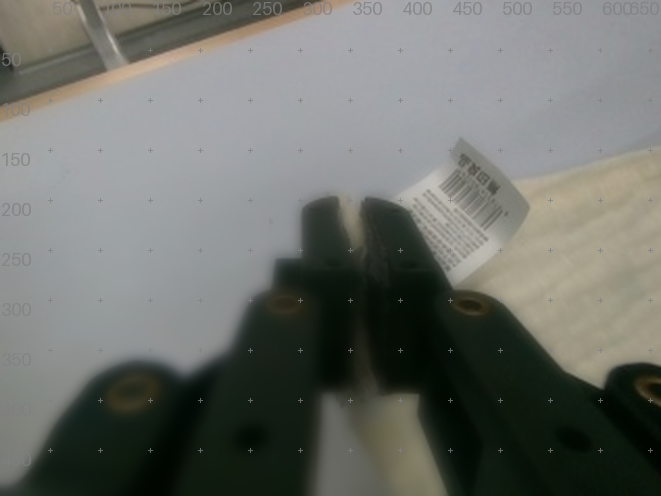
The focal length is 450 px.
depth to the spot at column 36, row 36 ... 1429 millimeters.
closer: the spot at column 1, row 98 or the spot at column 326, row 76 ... The spot at column 326, row 76.
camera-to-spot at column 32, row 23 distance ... 1468 millimeters.
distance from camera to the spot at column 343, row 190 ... 202 millimeters.
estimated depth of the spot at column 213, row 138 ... 220 millimeters.
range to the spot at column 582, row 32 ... 276 millimeters.
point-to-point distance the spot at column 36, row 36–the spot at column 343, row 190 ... 1687 millimeters.
